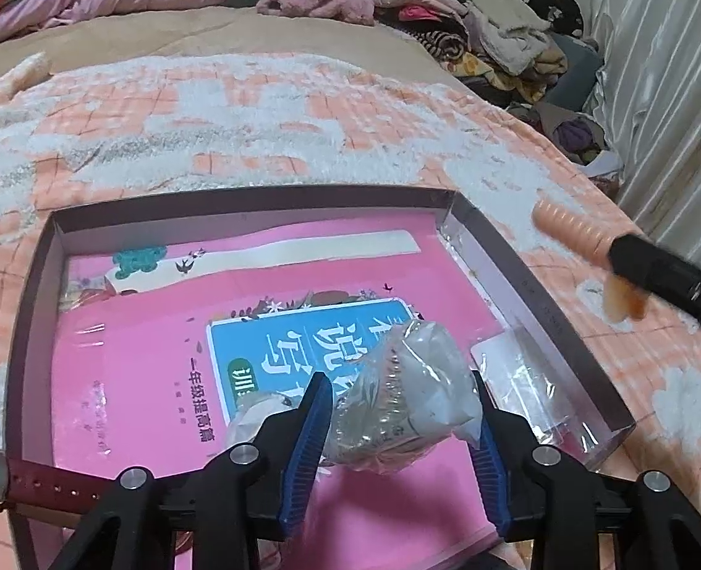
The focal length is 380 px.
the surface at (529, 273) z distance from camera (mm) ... 244
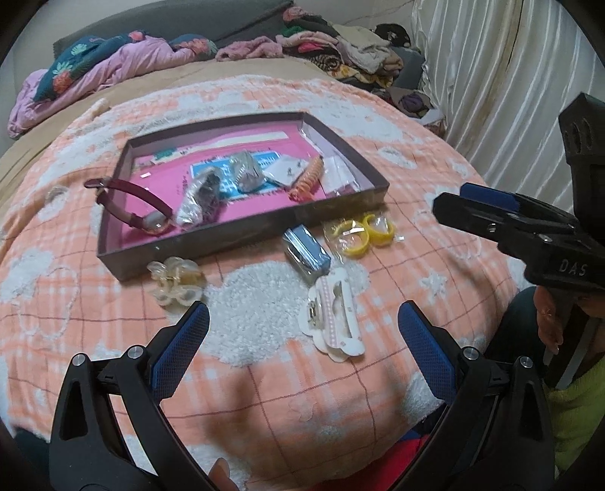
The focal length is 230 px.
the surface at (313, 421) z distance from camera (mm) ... 131
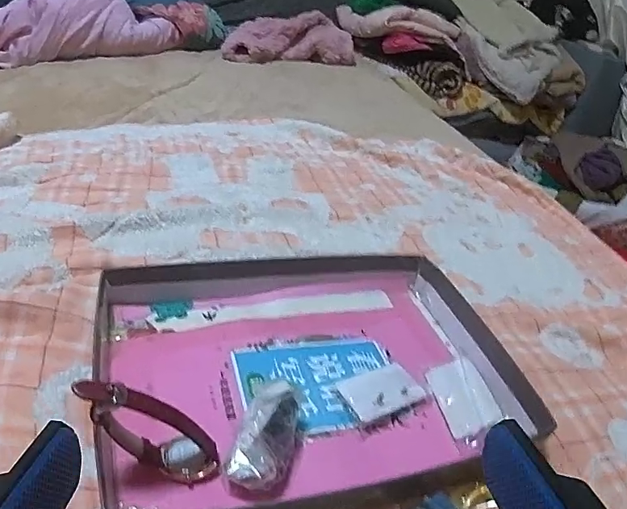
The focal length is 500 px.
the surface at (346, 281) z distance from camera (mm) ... 465
